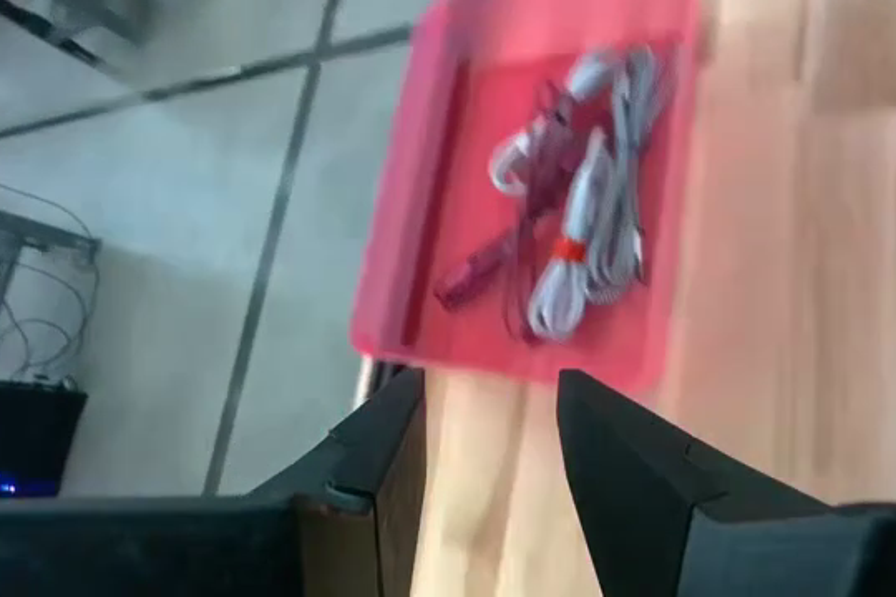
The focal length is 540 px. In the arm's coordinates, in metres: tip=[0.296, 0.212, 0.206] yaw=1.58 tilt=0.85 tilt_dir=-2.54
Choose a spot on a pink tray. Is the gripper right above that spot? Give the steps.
Pink tray: at (495, 47)
Spot straight below the gripper: (697, 448)
Offset right in the picture: about -0.094 m
Offset up in the picture: about 0.289 m
Picture right, in the arm's axes = (cos(yaw), sin(yaw)) = (cos(1.58), sin(1.58)) = (-0.009, 1.000)
Picture up, in the arm's axes = (-sin(yaw), cos(yaw)) = (-1.000, -0.009)
Move = offset right * picture right + offset up * picture up = -0.094 * (-0.009, 1.000) + 0.289 * (-1.000, -0.009) = (-0.288, -0.097) m
Target = tip + move = (0.296, 0.212) + (-0.288, -0.097) = (0.008, 0.115) m
Distance to move = sqrt((-0.288)^2 + (-0.097)^2) = 0.304 m
Lined up (within 0.02 m)? 0.304 >= 0.02, so no
